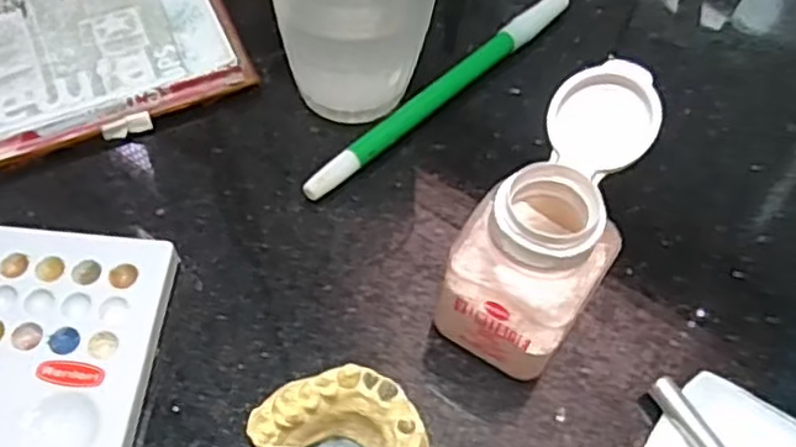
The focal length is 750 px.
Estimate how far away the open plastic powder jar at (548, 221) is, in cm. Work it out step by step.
Opposite edges: (649, 71), (469, 353)
Physical span ≈ 10.3 cm
Span in the image = √((649 − 469)² + (353 − 71)²) = 335 px
Distance from the camera = focal length × physical span / span in the image = 750 × 10.3 / 335 = 23.1 cm
